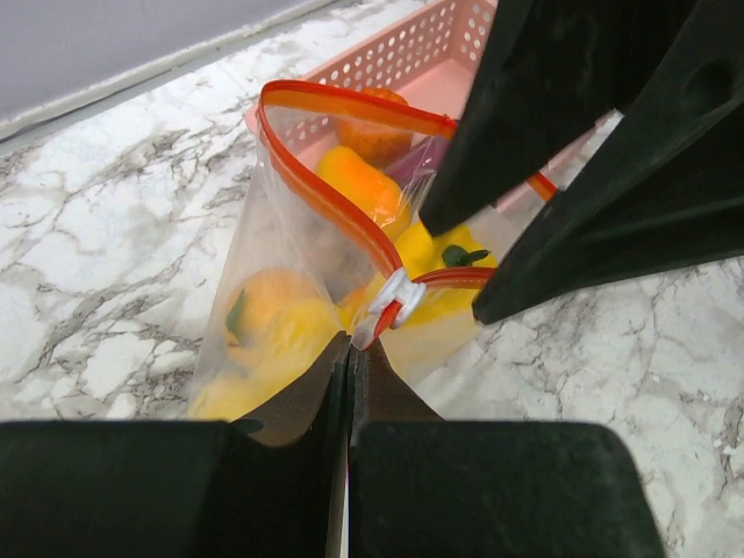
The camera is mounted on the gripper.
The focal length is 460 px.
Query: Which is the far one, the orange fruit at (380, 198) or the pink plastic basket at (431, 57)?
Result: The farther one is the pink plastic basket.
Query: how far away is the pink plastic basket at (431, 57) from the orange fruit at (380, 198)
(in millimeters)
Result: About 233 millimeters.
